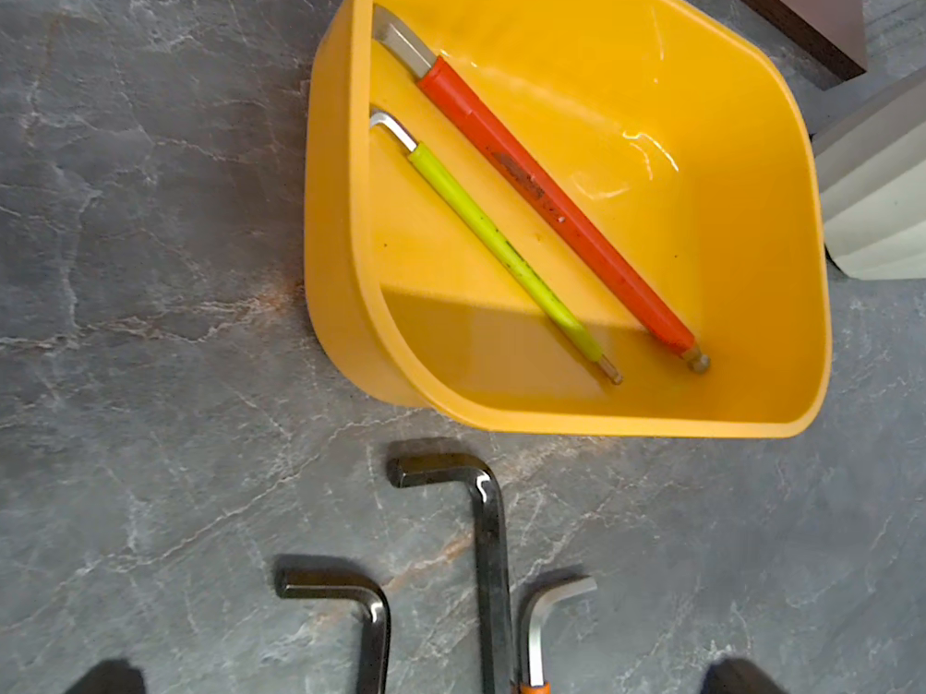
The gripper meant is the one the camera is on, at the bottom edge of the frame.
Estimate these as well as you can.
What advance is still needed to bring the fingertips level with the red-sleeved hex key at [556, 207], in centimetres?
20.5cm ahead.
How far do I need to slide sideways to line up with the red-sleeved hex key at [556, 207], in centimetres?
Maybe 6.4cm right.
